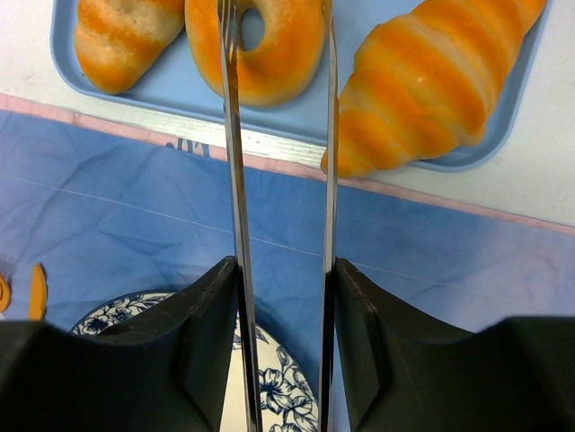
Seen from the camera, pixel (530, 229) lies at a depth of 21.8 centimeters.
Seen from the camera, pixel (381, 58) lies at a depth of 17.9 centimeters.
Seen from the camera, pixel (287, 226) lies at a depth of 24.1 centimeters.
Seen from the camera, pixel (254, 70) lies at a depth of 19.8 centimeters.
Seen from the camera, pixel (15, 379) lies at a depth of 3.5 centimeters.
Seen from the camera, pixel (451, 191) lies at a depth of 22.4 centimeters.
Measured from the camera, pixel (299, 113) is 23.2 centimeters away.
